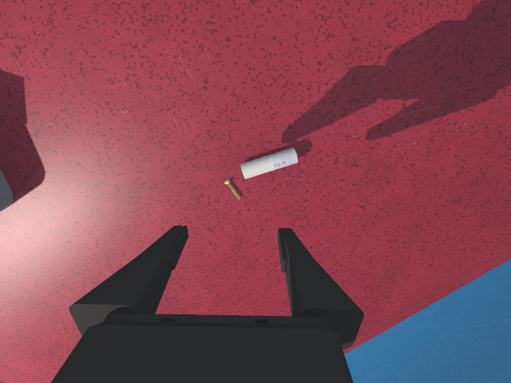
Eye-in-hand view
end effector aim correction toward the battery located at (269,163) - right 27 millimeters, up 26 millimeters
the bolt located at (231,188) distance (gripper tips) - 72 millimeters
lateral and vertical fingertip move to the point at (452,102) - right 190 millimeters, up 73 millimeters
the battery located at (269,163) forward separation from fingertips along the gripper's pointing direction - 64 millimeters
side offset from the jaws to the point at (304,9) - right 51 millimeters
